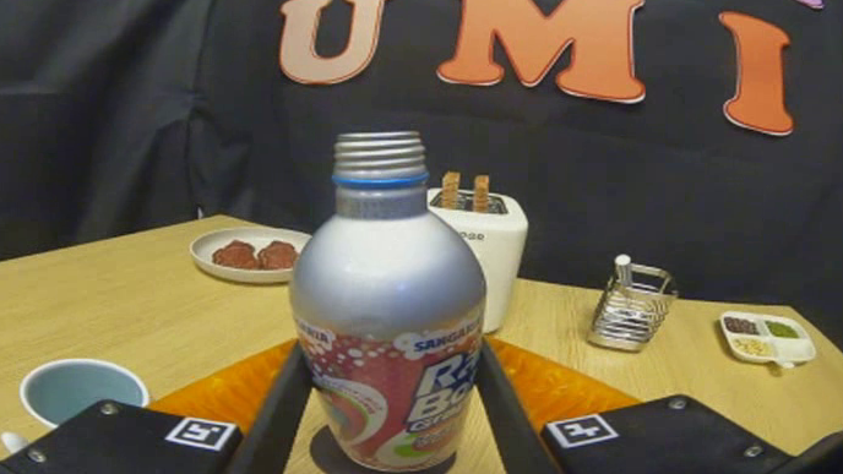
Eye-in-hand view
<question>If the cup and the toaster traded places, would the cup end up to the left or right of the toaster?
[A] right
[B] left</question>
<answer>A</answer>
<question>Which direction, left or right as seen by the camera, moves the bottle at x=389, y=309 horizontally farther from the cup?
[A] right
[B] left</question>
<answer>A</answer>
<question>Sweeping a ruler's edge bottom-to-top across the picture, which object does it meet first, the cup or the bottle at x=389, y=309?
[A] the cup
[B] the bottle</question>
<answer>A</answer>
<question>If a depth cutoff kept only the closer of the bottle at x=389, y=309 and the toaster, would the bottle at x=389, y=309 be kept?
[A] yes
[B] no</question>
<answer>A</answer>
